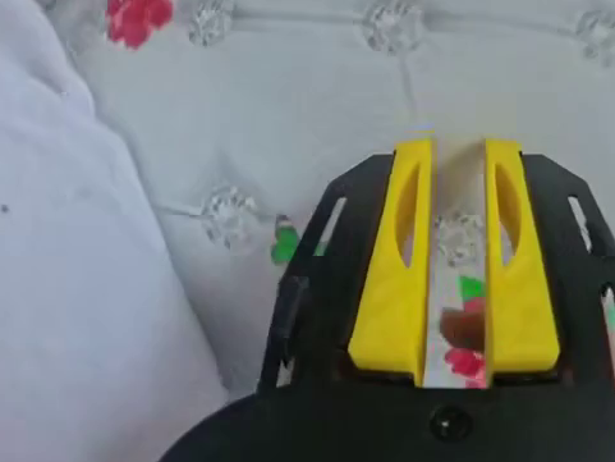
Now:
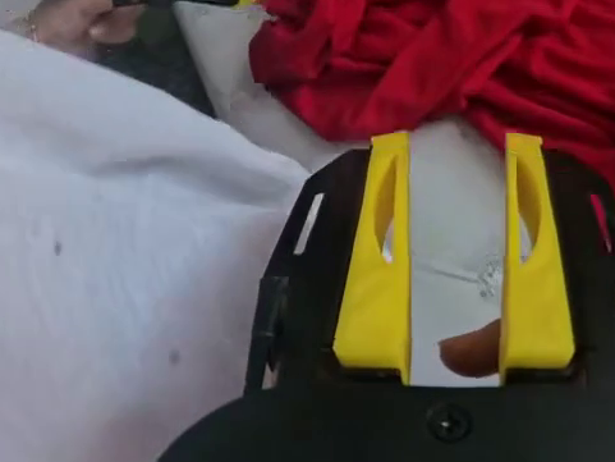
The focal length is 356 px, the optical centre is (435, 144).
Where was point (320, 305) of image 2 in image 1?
on the gripper
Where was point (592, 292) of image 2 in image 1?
on the gripper
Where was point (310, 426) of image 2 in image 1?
on the gripper
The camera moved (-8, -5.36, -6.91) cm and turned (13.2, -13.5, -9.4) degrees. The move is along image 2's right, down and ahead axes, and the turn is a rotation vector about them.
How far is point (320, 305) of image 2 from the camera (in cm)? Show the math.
In image 1: it moves with the camera, so can't triangulate
Depth by eye ≈ 6.7 cm
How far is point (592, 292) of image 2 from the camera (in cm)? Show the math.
In image 1: it moves with the camera, so can't triangulate
Depth by eye ≈ 6.7 cm
